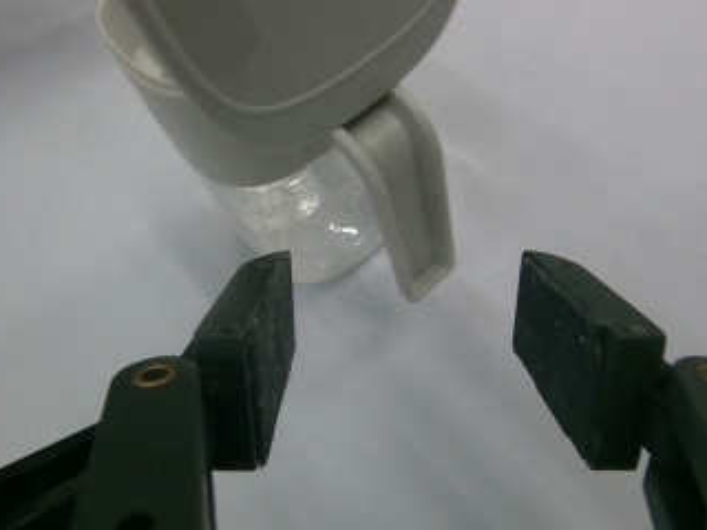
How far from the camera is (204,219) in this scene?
233mm

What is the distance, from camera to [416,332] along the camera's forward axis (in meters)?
0.182

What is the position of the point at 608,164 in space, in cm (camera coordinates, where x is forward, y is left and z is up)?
(20.3, -11.0, 4.3)

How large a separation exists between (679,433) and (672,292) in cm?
13.3

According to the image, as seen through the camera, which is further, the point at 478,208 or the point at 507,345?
the point at 478,208

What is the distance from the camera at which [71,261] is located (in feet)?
0.777

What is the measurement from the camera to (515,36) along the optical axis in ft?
0.840

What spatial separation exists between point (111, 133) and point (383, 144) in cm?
22.2

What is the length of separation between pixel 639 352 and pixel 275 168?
0.099 meters

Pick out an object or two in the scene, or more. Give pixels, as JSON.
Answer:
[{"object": "jar", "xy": [288, 210]}]

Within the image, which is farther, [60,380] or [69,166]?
[69,166]

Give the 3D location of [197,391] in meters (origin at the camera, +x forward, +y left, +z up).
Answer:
(0.062, 0.020, -0.016)

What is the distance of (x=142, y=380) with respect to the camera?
0.065m

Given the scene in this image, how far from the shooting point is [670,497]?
0.062 meters

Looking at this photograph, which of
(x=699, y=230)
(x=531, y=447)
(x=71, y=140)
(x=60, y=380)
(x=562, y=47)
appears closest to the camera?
(x=531, y=447)

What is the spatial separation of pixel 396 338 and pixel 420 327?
1.0cm

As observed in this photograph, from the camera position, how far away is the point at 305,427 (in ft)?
0.564

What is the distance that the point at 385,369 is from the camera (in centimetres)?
17.7
